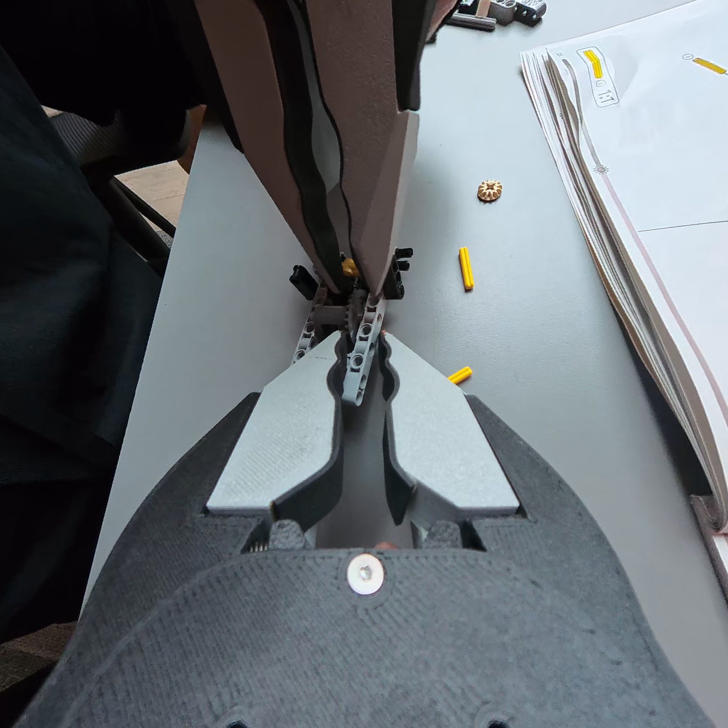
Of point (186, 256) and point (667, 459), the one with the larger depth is point (186, 256).
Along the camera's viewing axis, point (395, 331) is 162 millimeters out.
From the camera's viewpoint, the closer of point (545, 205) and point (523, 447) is point (523, 447).
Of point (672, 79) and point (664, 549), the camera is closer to point (664, 549).
